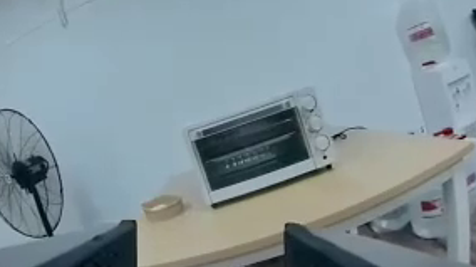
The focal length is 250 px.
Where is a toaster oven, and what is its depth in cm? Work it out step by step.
Pixel: (258, 148)
Edge pixels: (199, 169), (324, 125)
Size in the image = √((324 - 199)² + (169 - 125)²) = 133 px
True size ≈ 40.1 cm
Depth = focal length × true size / size in the image = 250 × 40.1 / 133 = 75.4 cm
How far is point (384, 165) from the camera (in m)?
0.592
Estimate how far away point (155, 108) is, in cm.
168.8
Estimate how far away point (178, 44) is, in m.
1.696
